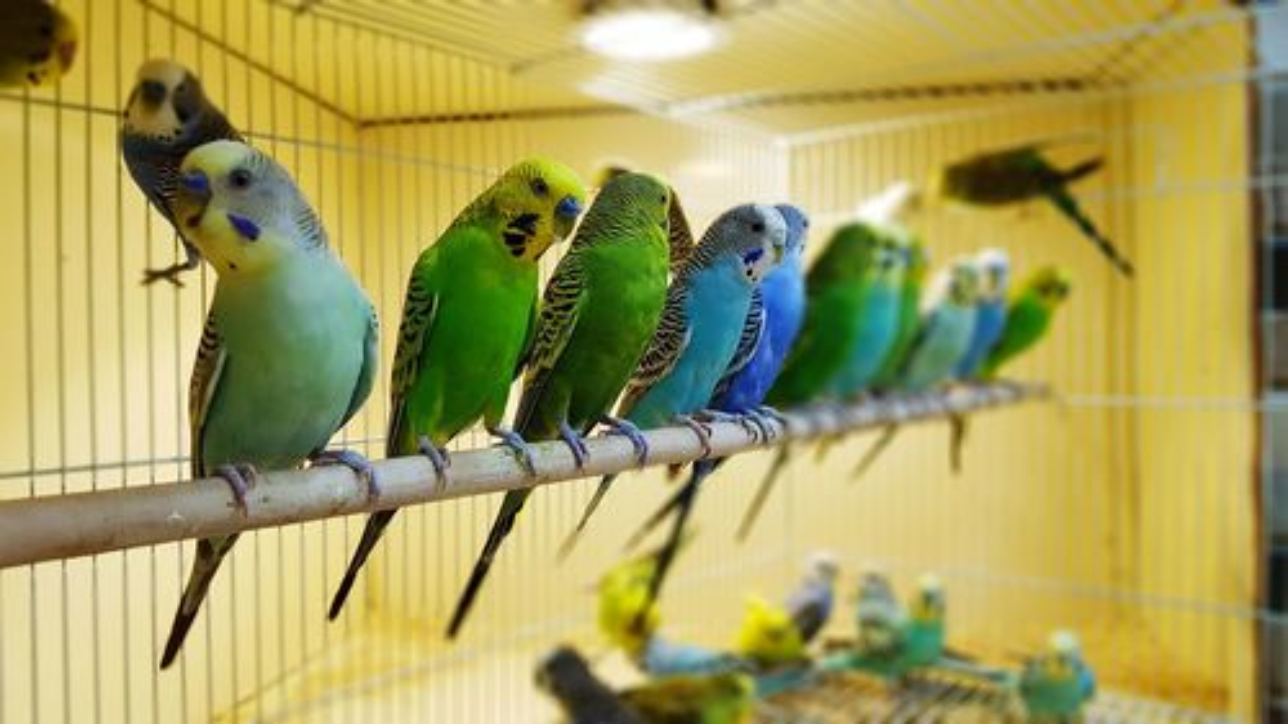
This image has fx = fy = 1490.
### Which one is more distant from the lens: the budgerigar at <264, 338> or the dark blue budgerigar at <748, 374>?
the dark blue budgerigar

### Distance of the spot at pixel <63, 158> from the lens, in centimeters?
49.7cm

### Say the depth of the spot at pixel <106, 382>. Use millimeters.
521mm

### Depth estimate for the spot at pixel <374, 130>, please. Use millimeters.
518mm

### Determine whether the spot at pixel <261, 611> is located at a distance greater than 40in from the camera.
no

